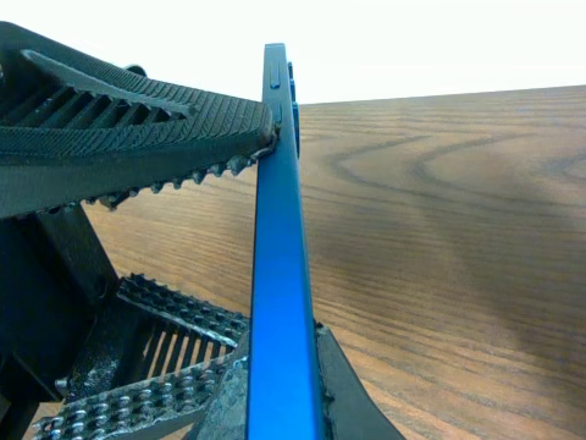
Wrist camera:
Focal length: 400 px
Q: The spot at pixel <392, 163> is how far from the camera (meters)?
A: 0.391 m.
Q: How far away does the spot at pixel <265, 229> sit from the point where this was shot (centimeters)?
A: 9.1 cm.
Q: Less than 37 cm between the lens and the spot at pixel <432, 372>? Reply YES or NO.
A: YES.
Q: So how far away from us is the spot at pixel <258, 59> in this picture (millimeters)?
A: 473 mm.
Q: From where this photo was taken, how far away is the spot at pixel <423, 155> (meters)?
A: 0.383 m.
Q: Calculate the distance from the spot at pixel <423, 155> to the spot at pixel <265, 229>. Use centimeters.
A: 32.6 cm.
